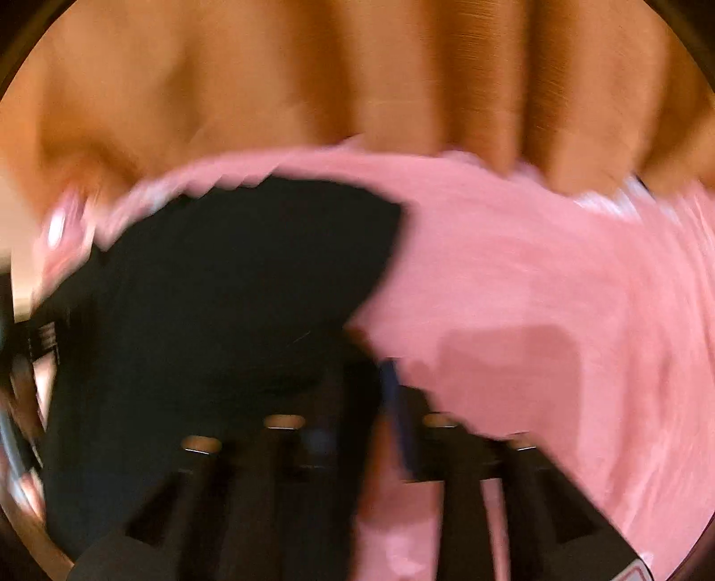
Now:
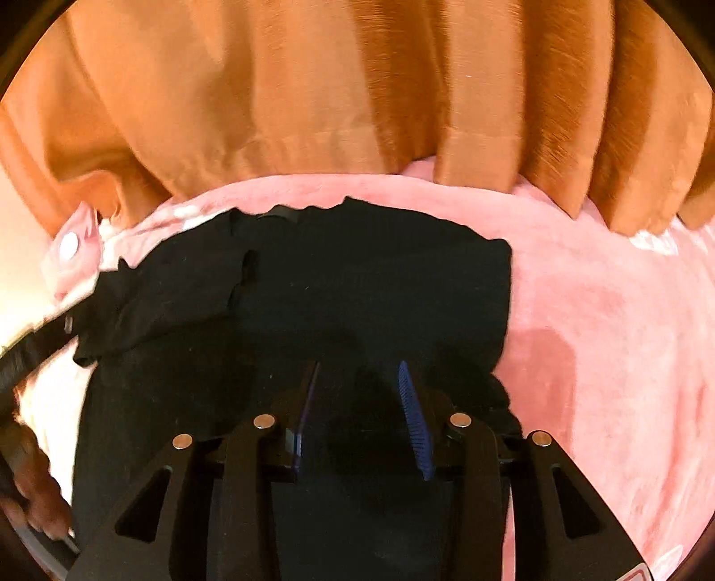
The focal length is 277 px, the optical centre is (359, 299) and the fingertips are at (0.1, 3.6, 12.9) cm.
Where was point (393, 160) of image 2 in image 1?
[324, 132]
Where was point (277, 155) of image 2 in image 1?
[225, 136]
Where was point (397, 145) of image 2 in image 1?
[326, 120]
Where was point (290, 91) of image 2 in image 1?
[229, 82]
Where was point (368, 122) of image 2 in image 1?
[295, 103]
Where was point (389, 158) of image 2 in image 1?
[321, 131]
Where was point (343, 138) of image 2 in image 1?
[276, 118]
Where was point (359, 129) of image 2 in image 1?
[288, 110]
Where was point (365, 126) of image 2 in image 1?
[293, 106]
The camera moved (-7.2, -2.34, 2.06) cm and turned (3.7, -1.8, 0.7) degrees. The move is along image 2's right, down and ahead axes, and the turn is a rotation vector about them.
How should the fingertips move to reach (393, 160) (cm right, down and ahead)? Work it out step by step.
Same point in image 1: (324, 132)
Lens distortion: too large to triangulate
Depth ≈ 27.4 cm
Right of the camera ≈ 3.6 cm
Down from the camera ≈ -15.3 cm
Offset = (right, down, depth) − fingertips = (3.6, -15.3, 27.4) − (0.1, 3.6, 12.9) = (3.5, -18.9, 14.5) cm
Is that point where the fingertips would close? no
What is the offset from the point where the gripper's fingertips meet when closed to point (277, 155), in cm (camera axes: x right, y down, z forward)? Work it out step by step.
Same point in image 1: (225, 136)
Lens distortion: too large to triangulate
Depth ≈ 27.2 cm
Right of the camera ≈ -9.3 cm
Down from the camera ≈ -16.3 cm
Offset = (right, down, depth) − fingertips = (-9.3, -16.3, 27.2) − (0.1, 3.6, 12.9) = (-9.4, -19.9, 14.3) cm
Is that point where the fingertips would close? no
